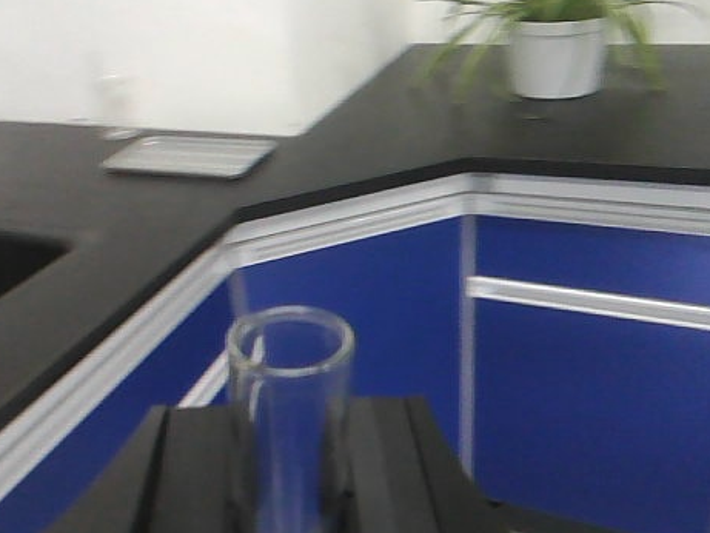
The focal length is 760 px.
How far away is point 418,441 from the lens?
10.5 centimetres

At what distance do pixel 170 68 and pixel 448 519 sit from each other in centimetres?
126.2

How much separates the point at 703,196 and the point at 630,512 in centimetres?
58.3

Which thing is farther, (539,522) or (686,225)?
(539,522)

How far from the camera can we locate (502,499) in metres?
1.429

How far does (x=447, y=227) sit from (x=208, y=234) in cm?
41.1

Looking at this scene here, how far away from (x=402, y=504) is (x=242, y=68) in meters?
1.187

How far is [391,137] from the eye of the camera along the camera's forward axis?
3.963ft

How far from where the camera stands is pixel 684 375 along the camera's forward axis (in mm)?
1192

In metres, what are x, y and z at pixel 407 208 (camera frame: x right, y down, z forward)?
(0.077, -0.085, 1.138)

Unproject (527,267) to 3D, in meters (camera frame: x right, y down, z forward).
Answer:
(0.263, 0.002, 1.201)

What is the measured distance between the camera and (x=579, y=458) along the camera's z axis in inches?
52.28

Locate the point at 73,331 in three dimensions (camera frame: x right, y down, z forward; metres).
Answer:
(-0.276, 0.065, 0.727)

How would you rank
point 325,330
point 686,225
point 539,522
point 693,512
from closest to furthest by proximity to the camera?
point 325,330
point 686,225
point 693,512
point 539,522

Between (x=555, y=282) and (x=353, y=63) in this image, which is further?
(x=353, y=63)

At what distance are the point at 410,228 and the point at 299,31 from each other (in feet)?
1.186

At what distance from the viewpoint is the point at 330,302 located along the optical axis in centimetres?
114.7

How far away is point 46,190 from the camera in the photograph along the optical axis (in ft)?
3.537

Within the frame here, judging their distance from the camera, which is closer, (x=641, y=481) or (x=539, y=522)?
(x=641, y=481)

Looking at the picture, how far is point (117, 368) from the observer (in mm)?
821

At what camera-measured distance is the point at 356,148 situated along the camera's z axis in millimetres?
1180

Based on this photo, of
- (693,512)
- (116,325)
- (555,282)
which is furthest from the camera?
(693,512)

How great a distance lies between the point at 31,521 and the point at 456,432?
32.86 inches
